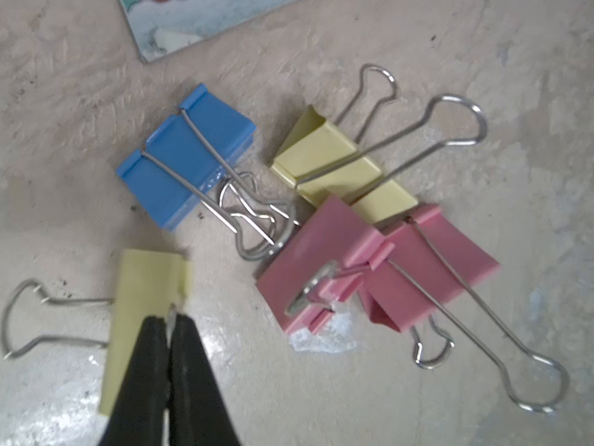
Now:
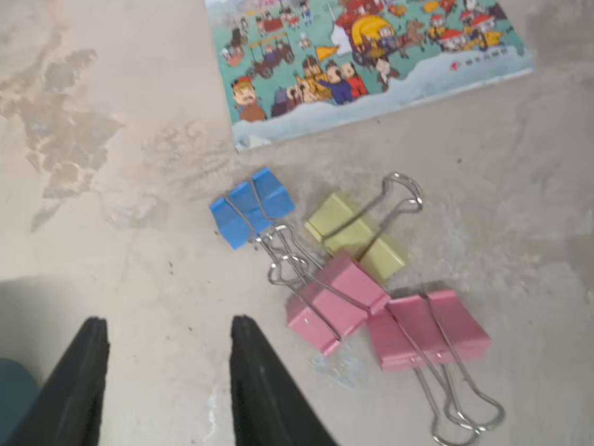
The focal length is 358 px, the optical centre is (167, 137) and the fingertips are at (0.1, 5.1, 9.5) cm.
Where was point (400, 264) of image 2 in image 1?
[411, 203]
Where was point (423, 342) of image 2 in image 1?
[439, 292]
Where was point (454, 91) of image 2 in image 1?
out of view
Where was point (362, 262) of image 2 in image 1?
[354, 206]
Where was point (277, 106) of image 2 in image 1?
out of view
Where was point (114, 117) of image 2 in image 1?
out of view
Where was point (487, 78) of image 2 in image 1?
out of view
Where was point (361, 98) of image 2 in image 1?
out of view
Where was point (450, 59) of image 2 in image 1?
out of view
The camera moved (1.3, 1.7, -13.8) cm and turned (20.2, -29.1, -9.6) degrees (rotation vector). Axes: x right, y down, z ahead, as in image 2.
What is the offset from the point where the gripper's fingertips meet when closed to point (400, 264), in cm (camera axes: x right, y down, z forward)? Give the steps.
In image 1: (411, 203)
Lens distortion: small
Corrected for the turn = (411, 203) rotated by (-20.2, 29.1, 9.6) degrees = (1009, 639)
Parallax in x = 1009 - 400 = 609 px
Pixels from centre = 1009 - 167 = 842 px
Depth = (focal length · move right - pixels from centre · move ahead) / parallax = (358 · 1.3 - 842 · (-13.8)) / 609 = (465.4 - (-11619.6)) / 609 = 12085 / 609 = 19.8 cm
Right of the camera ≈ 12.9 cm
Down from the camera ≈ 6.6 cm
From the fingertips = (right, down, depth) - fingertips = (12.9, 6.6, 19.8) - (0.1, 5.1, 9.5) = (12.8, 1.5, 10.3) cm
Between the fingers? no
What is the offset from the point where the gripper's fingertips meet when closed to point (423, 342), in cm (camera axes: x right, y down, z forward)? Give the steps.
In image 1: (439, 292)
Lens distortion: small
Corrected for the turn = (439, 292) rotated by (-20.2, 29.1, 9.6) degrees = (1320, 1092)
Parallax in x = 1320 - 423 = 897 px
Pixels from centre = 1320 - 167 = 1153 px
Depth = (focal length · move right - pixels from centre · move ahead) / parallax = (358 · 1.3 - 1153 · (-13.8)) / 897 = (465.4 - (-15911.4)) / 897 = 16376.8 / 897 = 18.3 cm
Right of the camera ≈ 13.1 cm
Down from the camera ≈ 9.8 cm
From the fingertips = (right, down, depth) - fingertips = (13.1, 9.8, 18.3) - (0.1, 5.1, 9.5) = (13.0, 4.7, 8.8) cm
Between the fingers? no
